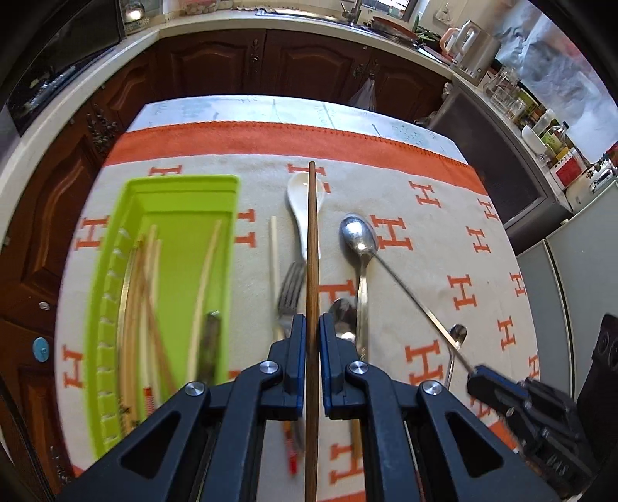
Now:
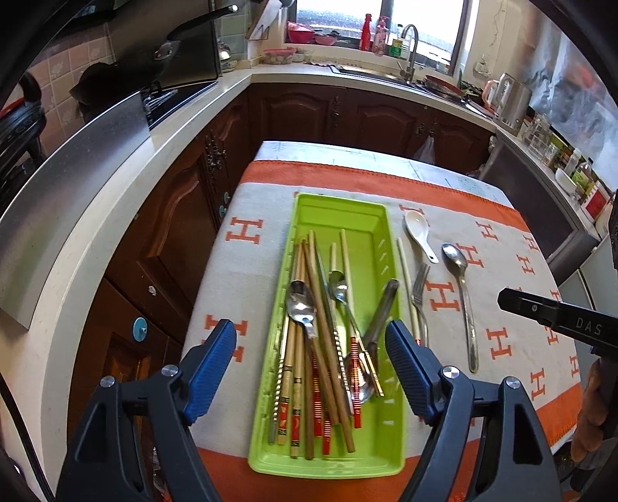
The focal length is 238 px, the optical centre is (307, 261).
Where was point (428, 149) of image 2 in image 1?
[367, 93]
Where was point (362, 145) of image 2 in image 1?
[286, 90]
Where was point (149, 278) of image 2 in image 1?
[39, 295]
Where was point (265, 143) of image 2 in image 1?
[146, 107]
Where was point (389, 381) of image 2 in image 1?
hidden
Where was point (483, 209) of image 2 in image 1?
[423, 164]
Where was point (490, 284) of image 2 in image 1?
[421, 276]
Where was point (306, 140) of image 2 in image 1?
[219, 93]
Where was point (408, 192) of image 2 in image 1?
[308, 145]
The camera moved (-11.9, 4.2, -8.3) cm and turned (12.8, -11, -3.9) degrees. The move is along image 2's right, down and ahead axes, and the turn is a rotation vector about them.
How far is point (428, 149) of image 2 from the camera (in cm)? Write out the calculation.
In image 1: (367, 93)
Lens distortion: too large to triangulate
Depth ≈ 84.5 cm
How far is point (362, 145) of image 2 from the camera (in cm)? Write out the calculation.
In image 1: (286, 90)
Lens distortion: too large to triangulate
Depth ≈ 89.1 cm
